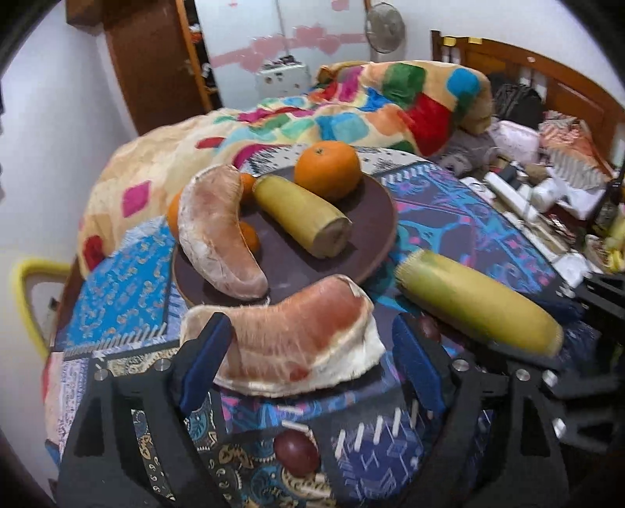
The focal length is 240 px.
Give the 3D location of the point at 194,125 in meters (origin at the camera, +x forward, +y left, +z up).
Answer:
(0.722, 0.438, 0.466)

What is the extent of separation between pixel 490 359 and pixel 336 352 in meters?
0.088

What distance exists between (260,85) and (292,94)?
9.20 inches

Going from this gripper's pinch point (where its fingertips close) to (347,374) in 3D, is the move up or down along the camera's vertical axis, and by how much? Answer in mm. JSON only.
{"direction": "down", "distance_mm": 25}

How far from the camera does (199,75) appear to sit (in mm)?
1337

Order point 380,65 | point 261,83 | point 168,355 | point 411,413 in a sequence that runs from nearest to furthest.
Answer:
1. point 411,413
2. point 168,355
3. point 380,65
4. point 261,83

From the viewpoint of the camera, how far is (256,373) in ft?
0.359

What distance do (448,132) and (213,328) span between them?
61.4 cm

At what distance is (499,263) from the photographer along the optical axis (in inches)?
5.81

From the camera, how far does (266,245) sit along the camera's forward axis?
200mm

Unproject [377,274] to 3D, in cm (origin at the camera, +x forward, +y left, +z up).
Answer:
(16.5, -4.5, -1.6)

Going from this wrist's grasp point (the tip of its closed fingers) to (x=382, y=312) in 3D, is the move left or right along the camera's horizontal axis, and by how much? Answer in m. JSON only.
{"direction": "right", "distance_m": 0.044}

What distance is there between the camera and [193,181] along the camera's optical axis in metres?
0.151

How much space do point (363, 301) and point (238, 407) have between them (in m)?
0.095

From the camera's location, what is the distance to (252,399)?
117mm

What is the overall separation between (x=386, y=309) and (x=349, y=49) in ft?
7.402

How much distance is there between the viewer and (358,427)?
0.318 feet

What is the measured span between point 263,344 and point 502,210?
61.6cm

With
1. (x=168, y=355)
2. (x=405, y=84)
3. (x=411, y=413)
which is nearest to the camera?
(x=411, y=413)

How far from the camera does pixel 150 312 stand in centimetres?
17.6

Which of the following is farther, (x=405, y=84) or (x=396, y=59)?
(x=396, y=59)

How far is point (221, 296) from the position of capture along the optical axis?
162mm

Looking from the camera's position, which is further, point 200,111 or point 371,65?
point 200,111

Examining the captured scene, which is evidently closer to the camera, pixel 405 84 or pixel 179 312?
pixel 179 312

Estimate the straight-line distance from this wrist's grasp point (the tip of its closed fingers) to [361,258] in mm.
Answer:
53

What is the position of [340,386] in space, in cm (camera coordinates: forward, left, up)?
(11.6, -1.5, -7.3)

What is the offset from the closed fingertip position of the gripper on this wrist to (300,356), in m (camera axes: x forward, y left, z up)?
(-0.023, 0.006, -0.015)
